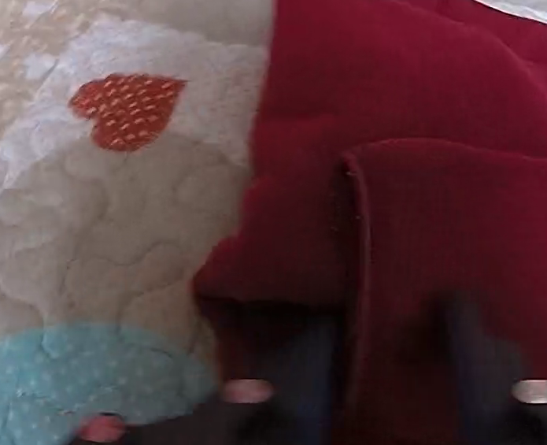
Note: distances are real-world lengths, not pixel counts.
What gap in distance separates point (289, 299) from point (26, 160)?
4.42 inches

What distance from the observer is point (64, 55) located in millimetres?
193

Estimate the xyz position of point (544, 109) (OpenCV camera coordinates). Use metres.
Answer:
(0.096, -0.040, 0.152)

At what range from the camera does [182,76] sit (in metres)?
0.19

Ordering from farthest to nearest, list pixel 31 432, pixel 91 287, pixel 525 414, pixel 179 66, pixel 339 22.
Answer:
pixel 179 66, pixel 339 22, pixel 91 287, pixel 31 432, pixel 525 414

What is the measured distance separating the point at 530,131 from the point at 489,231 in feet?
0.16

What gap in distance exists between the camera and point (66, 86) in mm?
183

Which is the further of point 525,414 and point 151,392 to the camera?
point 151,392

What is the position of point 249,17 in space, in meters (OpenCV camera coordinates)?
(-0.014, -0.095, 0.214)

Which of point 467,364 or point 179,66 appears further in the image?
point 179,66

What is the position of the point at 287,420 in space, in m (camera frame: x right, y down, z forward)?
(0.001, 0.033, 0.076)

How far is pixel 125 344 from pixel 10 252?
51 millimetres

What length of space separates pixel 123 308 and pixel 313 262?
0.195 feet

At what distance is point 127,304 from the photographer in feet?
0.45

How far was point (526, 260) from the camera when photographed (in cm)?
12.1

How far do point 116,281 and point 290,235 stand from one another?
0.06m

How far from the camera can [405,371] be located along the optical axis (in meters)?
0.11

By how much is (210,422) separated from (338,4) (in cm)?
15.7

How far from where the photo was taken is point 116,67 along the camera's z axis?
0.19m

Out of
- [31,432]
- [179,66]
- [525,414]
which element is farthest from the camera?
[179,66]

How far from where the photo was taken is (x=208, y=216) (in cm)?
15.6

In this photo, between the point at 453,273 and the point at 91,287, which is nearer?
the point at 453,273

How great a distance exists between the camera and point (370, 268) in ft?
0.38
